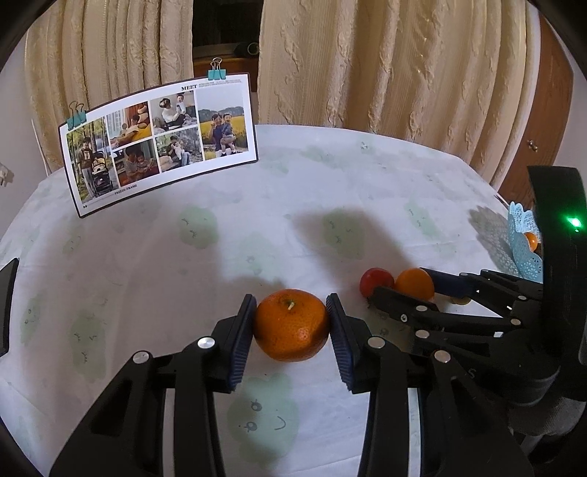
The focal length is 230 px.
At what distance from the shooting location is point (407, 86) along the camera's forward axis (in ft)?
1.692

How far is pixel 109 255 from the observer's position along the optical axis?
0.604 feet

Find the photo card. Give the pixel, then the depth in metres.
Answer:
(161, 143), 0.248 metres

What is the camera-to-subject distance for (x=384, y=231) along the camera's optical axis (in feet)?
0.793

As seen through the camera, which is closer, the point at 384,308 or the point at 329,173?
the point at 384,308

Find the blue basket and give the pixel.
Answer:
[522,239]

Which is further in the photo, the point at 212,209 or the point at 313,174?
the point at 313,174

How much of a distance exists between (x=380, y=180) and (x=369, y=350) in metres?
0.308

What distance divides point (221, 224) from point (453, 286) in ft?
0.754

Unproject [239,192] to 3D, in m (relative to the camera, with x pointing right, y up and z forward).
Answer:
(-0.065, 0.062, 0.271)

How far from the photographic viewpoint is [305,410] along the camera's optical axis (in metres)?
0.116

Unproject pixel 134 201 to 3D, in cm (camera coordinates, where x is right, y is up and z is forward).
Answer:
(-21.4, 5.5, 25.0)

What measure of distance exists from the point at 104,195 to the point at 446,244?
0.461m

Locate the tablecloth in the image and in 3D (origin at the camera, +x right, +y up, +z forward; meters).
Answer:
(330, 191), at (0.050, 0.067, 0.287)

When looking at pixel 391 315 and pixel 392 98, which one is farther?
pixel 392 98

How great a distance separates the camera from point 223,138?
0.290m

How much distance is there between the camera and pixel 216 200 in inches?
10.17

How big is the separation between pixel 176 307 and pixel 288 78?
0.623 m

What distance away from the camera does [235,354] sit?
2.87 inches

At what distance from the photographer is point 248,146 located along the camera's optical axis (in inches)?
12.36

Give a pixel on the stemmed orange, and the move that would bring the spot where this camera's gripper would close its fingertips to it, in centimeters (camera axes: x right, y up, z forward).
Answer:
(292,325), offset (0.1, -0.2, -3.5)
